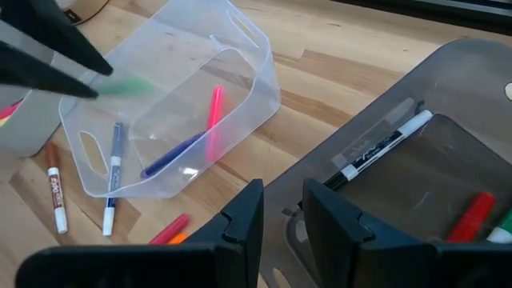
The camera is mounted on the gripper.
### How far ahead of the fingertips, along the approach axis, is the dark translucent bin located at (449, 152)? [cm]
9.9 cm

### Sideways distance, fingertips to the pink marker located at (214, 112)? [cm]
6.2 cm to the left

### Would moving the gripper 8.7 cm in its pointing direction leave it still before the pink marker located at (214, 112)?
yes

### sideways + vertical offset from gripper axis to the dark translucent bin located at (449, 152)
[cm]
14.4 cm to the right, 2.4 cm down

